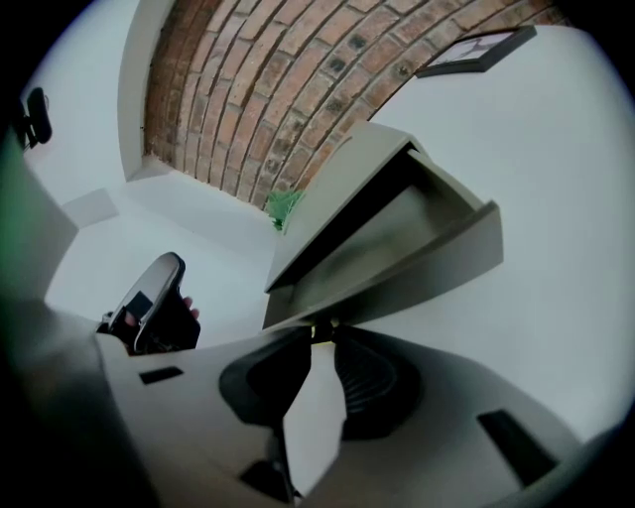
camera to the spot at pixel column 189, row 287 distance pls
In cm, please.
34.1 cm
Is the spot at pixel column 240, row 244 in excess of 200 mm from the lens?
yes
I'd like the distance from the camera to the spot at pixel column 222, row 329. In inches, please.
14.5 in
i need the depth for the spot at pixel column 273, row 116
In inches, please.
11.8 in
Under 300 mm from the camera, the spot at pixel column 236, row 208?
no
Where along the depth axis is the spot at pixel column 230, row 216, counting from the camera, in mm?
467 mm
